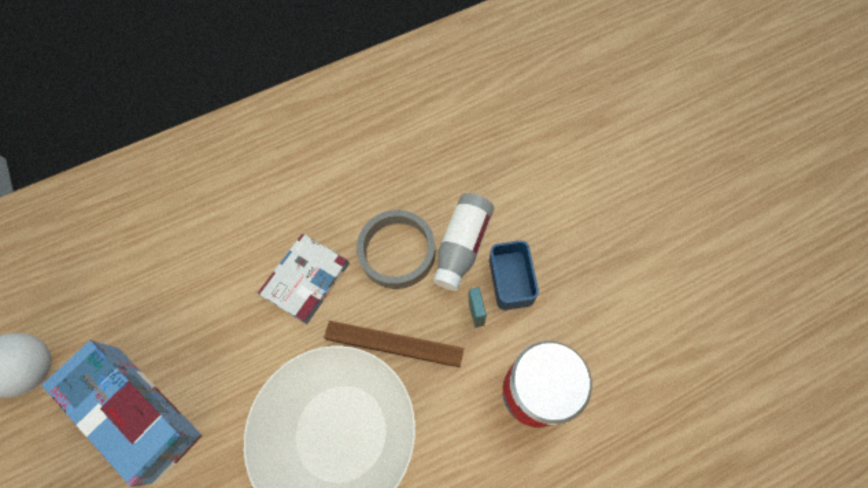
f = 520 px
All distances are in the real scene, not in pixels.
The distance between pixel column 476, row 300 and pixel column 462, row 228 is 0.090 m.
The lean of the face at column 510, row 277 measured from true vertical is 90°.
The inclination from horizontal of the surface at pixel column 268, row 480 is 59°.
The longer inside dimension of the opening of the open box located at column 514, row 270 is 0.065 m.
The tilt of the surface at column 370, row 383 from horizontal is 53°.
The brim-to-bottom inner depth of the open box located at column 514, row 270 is 0.033 m.
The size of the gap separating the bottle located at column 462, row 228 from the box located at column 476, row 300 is 0.015 m.
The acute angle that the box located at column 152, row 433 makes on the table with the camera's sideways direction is 40°.
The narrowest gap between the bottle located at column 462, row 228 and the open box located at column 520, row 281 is 0.013 m.
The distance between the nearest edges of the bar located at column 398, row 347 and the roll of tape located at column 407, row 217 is 0.053 m.
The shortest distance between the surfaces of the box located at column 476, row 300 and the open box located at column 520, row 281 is 0.020 m.
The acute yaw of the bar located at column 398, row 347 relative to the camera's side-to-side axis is 12°.
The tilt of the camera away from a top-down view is 21°.
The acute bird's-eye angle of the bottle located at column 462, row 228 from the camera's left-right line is 69°.
